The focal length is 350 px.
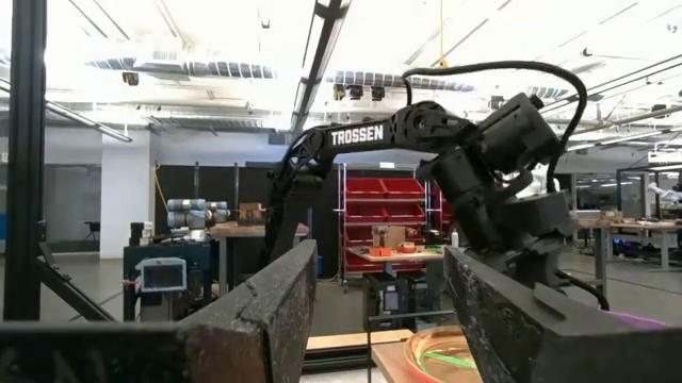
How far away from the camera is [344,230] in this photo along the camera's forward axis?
3.972 metres

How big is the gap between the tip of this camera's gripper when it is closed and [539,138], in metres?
0.306

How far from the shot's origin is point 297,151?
1.786ft

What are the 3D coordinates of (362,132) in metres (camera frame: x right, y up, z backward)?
(0.028, 0.084, -0.476)

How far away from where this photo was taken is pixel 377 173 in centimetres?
444.3

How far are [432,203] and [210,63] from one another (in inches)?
120.51

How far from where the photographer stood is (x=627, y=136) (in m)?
4.942

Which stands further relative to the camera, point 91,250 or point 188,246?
point 91,250

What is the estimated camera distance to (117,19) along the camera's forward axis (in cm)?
345.1

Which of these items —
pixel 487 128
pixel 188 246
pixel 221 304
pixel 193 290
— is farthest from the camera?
pixel 193 290

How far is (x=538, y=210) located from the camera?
0.328m

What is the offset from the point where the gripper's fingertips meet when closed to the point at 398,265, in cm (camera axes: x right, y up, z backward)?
(49.8, -64.2, -303.2)

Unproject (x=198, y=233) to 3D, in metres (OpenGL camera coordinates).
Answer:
(-1.034, -0.291, -2.473)

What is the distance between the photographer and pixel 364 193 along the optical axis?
416.3cm

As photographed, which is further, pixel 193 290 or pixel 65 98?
pixel 65 98

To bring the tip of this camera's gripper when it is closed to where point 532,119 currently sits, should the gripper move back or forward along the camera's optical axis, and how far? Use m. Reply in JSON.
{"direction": "forward", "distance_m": 0.236}

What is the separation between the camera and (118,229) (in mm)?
4782

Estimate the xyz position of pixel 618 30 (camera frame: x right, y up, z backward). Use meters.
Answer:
(2.875, 1.697, -3.545)

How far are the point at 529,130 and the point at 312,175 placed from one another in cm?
32.2

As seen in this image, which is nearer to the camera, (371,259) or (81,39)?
(371,259)

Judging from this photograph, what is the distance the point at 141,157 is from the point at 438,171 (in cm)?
542.3

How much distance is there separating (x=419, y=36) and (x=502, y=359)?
4008 mm

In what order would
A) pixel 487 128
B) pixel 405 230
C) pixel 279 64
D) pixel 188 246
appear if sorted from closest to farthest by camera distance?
pixel 487 128 → pixel 188 246 → pixel 405 230 → pixel 279 64

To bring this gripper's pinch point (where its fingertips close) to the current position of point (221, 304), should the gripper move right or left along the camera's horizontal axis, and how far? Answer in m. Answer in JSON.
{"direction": "left", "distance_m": 0.033}

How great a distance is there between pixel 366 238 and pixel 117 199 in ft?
11.631

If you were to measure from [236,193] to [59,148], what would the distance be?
8.780 ft

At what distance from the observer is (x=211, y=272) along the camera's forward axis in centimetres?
250.0
